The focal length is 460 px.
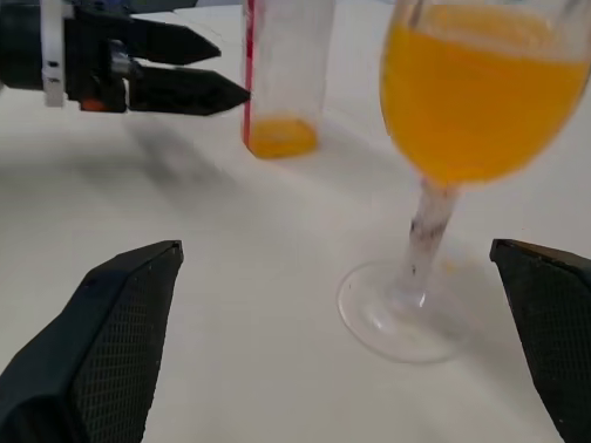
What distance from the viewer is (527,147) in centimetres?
15.8

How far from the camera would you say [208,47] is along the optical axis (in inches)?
13.87

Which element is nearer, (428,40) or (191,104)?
(428,40)

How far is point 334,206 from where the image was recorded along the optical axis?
31.8cm

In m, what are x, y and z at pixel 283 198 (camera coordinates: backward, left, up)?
(-0.319, 0.009, 0.016)

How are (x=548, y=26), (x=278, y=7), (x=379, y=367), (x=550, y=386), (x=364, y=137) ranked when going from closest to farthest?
1. (x=550, y=386)
2. (x=548, y=26)
3. (x=379, y=367)
4. (x=278, y=7)
5. (x=364, y=137)

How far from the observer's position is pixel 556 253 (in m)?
0.09

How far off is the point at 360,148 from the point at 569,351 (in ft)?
1.07

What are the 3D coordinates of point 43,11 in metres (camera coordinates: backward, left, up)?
(-0.247, 0.138, 0.116)

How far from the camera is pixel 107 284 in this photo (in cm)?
7.2

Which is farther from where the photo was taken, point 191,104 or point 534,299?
point 191,104

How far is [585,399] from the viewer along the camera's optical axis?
73mm

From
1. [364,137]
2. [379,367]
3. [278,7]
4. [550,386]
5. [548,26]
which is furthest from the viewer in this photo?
[364,137]

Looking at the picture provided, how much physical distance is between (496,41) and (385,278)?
0.501 ft

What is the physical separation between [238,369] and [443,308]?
0.12 m

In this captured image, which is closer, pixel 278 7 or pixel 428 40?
pixel 428 40

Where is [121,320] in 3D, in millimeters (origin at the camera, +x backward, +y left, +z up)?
(-70, 27, -15)

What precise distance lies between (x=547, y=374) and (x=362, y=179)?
0.899 ft

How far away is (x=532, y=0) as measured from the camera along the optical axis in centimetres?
13.3

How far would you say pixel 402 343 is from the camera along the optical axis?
22.7 centimetres

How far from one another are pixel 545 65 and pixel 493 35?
0.063 feet

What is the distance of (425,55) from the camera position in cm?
14.8
